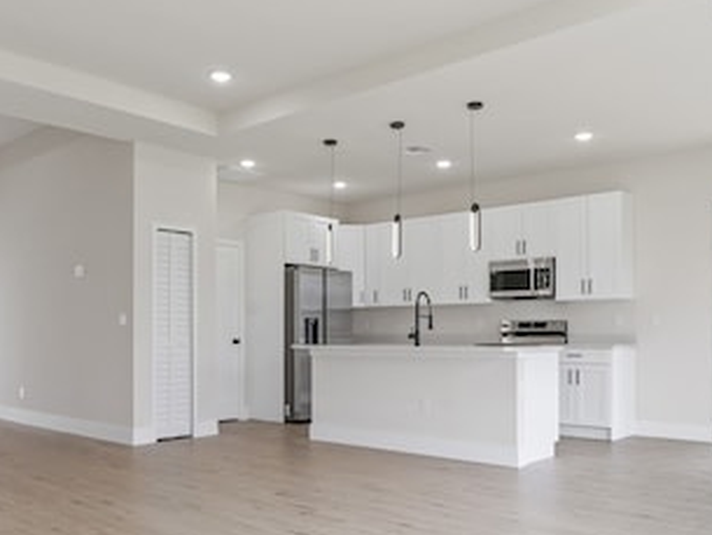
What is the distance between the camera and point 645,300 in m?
7.25

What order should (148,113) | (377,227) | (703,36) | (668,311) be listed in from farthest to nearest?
(377,227)
(668,311)
(148,113)
(703,36)

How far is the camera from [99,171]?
23.2 ft

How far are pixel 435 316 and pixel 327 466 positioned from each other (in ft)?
12.2

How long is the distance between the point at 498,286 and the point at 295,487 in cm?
399

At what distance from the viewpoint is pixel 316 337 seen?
28.4 feet

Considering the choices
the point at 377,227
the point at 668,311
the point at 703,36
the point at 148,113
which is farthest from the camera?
the point at 377,227

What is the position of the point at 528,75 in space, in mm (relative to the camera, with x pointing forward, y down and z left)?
(5086, -1287, -1175)

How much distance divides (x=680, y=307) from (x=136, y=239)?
5.22 m

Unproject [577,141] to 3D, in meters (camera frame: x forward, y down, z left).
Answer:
(6.81, -1.14, -2.04)

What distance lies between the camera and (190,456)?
5.81m

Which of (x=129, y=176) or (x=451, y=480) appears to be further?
(x=129, y=176)

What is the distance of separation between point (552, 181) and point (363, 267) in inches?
99.1

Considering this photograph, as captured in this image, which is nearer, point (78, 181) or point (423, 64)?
point (423, 64)

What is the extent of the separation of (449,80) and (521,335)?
3.70m

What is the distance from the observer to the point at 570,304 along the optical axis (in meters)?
7.80

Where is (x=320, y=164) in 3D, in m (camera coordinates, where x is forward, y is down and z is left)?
(7.72, -1.06, 0.38)

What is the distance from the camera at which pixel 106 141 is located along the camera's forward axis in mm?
7005

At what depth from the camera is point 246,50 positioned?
5072mm

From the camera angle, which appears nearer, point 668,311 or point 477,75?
point 477,75

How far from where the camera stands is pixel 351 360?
6.56 meters

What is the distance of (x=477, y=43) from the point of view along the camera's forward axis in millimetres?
4733

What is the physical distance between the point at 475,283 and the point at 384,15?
4.17 metres
